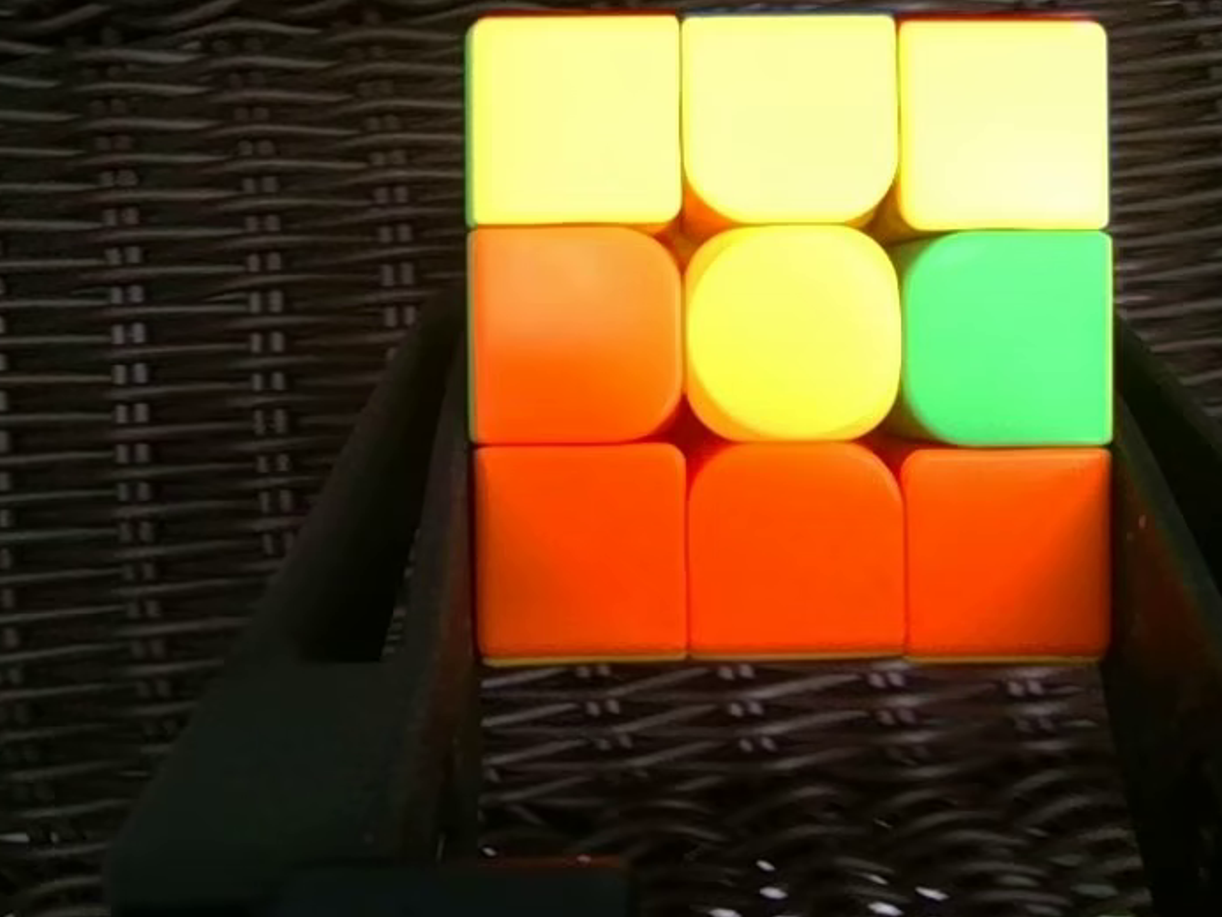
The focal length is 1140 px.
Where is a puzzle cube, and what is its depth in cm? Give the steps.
Position in the image: (789, 74)
Edge pixels: (682, 124), (894, 121)
Size in pixels = √((894 - 682)² + (124 - 121)²) = 212 px
Actual size ≈ 2.0 cm
Depth = focal length · actual size / size in pixels = 1140 · 2.0 / 212 = 10.8 cm
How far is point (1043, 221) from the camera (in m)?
0.107
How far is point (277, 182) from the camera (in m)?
0.180
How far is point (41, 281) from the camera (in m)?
0.176
